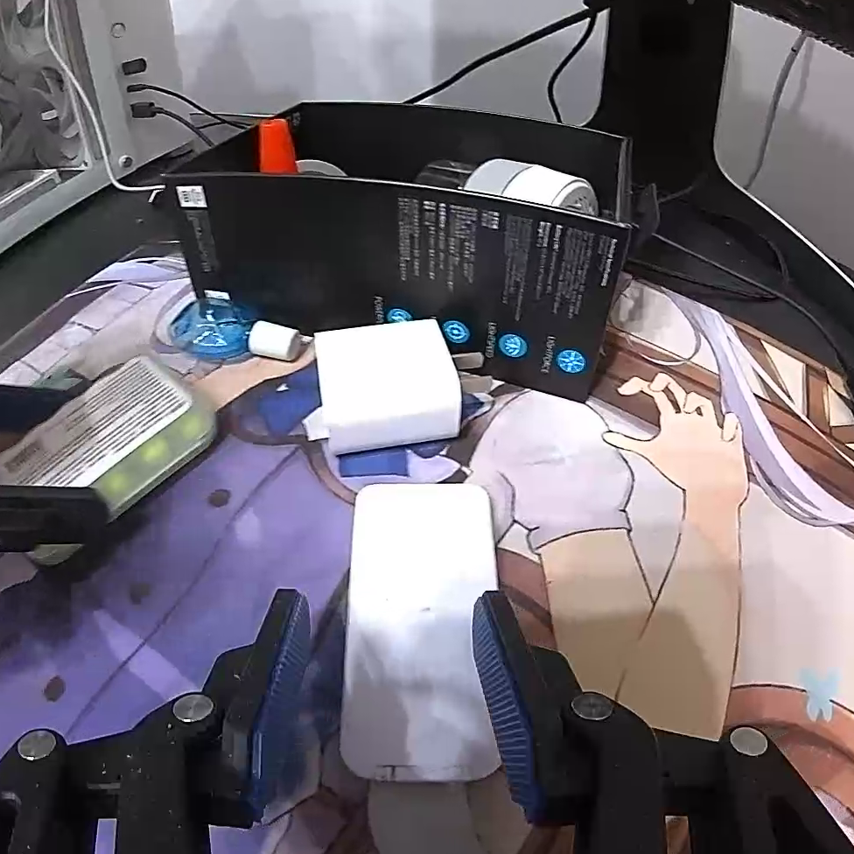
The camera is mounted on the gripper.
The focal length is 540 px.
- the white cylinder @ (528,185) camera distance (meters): 0.19
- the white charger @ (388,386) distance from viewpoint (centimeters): 16
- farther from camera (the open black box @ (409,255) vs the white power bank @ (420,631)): open black box
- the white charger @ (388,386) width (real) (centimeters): 4
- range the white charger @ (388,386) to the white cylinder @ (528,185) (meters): 0.11
